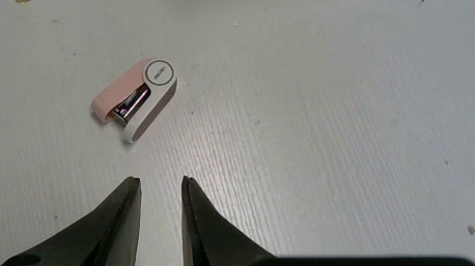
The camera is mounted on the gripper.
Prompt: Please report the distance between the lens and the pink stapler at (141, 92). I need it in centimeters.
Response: 30.5

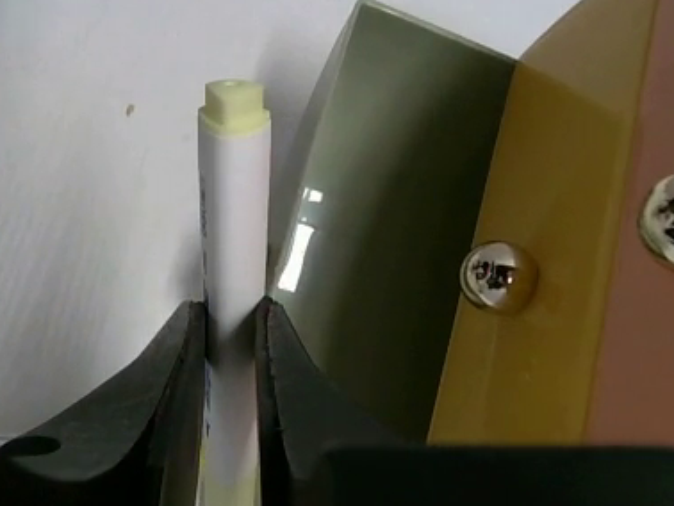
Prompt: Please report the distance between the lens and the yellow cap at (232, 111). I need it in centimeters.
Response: 11.7

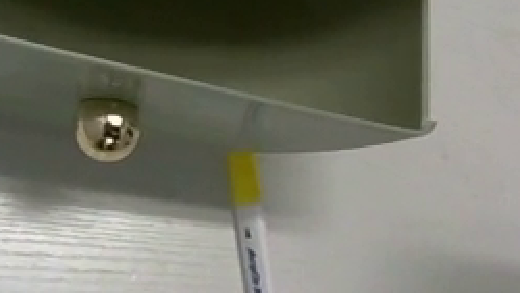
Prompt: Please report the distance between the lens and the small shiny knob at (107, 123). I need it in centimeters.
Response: 26.6

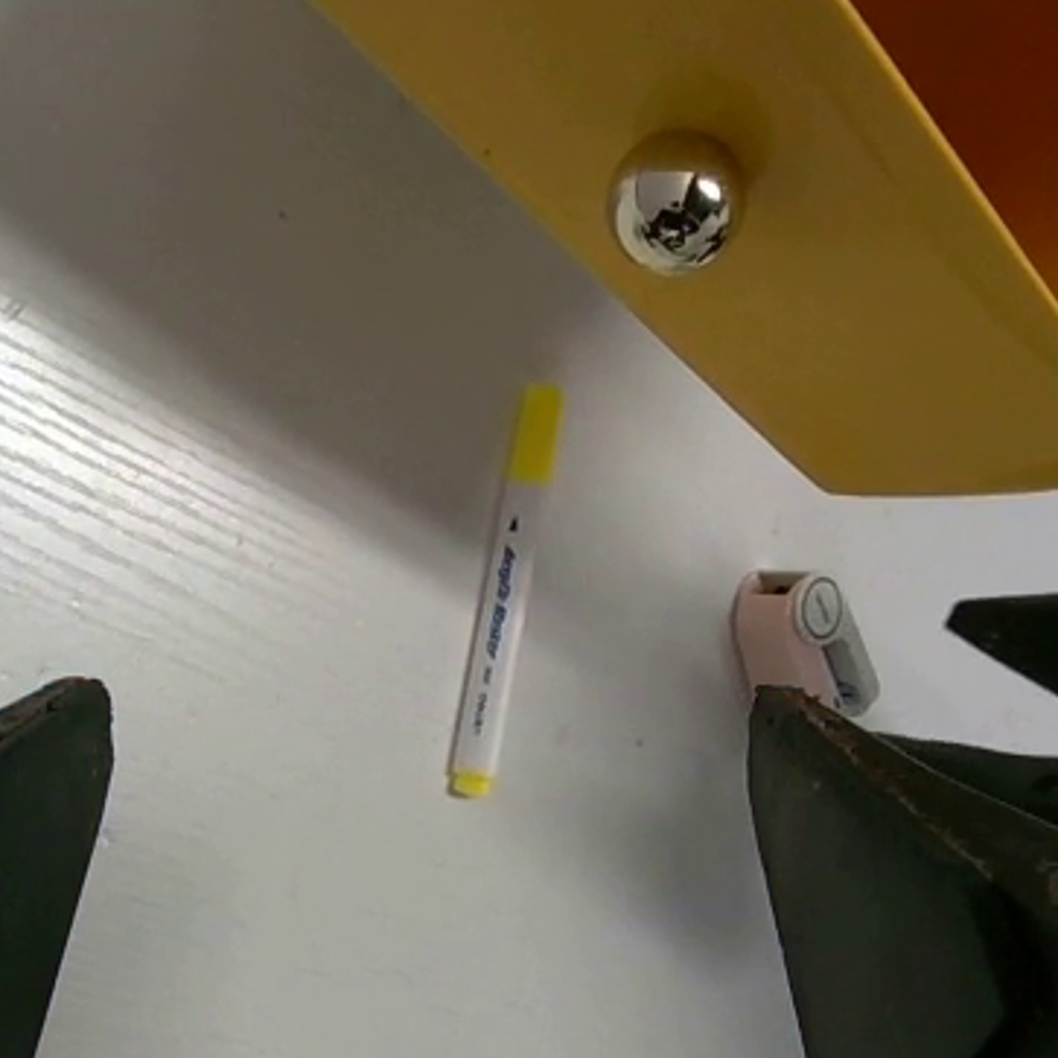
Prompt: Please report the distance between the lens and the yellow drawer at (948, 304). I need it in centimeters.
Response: 19.7

